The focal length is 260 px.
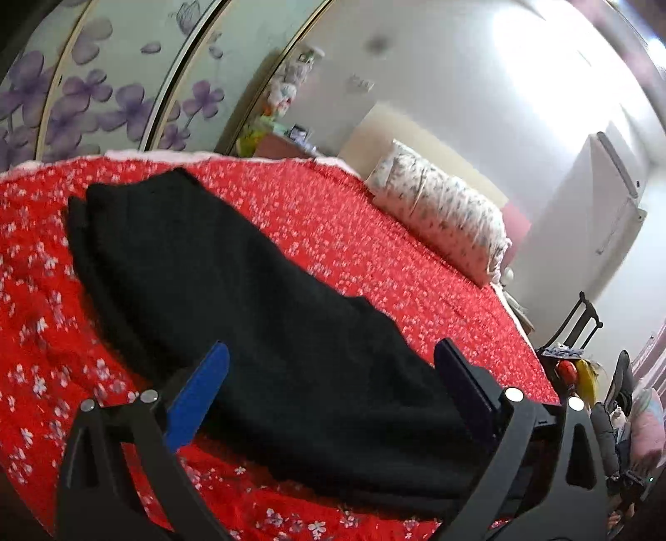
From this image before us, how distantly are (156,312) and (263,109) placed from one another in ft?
6.287

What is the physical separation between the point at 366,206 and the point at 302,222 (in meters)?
0.586

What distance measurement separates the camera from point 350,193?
1.027 metres

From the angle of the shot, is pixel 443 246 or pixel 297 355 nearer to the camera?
pixel 297 355

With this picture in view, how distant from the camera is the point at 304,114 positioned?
65.36 inches

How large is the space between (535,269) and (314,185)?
191.2 centimetres

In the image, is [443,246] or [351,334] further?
[443,246]

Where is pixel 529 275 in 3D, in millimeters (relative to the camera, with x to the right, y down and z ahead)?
(1593, 12, 1641)

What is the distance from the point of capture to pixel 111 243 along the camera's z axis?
14.5 cm

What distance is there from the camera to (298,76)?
56.60 inches

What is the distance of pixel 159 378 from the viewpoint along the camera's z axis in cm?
11.4

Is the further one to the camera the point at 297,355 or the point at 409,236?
the point at 409,236

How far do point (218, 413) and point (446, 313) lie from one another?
0.578m

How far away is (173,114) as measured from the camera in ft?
3.624

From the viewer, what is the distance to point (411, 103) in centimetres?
148.2

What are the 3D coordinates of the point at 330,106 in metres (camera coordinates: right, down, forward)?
(-0.014, -1.229, 1.607)

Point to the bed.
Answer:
(375, 233)

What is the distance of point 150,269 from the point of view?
0.510 ft
